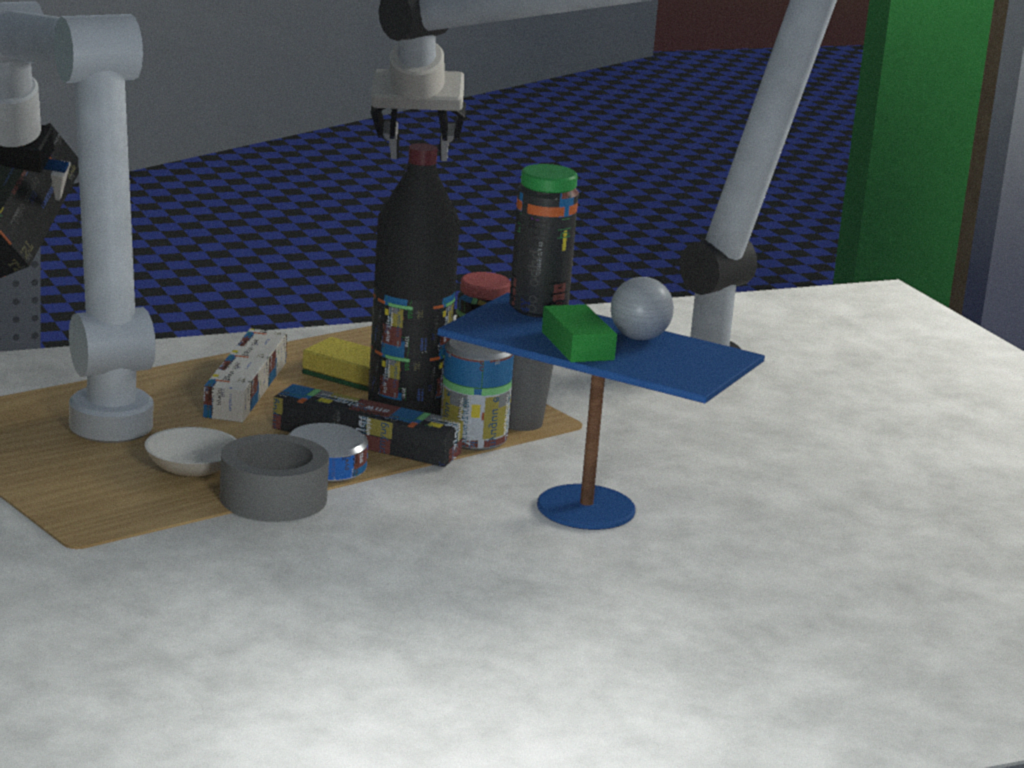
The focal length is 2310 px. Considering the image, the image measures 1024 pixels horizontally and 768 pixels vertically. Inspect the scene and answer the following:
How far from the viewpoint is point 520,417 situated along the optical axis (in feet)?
8.307

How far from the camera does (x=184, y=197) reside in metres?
5.781

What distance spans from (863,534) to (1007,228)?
1530 millimetres

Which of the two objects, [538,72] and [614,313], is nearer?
[614,313]

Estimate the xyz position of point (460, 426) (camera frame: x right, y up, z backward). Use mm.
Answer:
(-55, -45, -2448)

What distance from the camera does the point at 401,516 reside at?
7.584 feet

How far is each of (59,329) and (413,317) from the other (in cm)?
252.7

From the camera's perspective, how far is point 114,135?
2362 millimetres

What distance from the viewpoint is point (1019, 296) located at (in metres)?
3.820

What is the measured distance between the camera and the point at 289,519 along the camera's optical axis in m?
2.276

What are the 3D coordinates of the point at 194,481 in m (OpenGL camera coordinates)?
(-0.323, -0.099, -2.348)

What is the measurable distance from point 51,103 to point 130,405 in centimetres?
341.7

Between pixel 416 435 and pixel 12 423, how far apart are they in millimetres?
432

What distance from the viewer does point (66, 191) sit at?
107.65 inches

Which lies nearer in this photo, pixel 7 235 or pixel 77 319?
pixel 77 319

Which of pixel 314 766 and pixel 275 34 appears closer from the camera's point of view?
pixel 314 766

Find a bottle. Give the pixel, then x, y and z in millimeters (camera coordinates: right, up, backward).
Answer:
(413, 287), at (-104, 102, -2443)

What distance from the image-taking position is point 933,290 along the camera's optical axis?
4530 millimetres

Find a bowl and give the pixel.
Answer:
[188, 450]
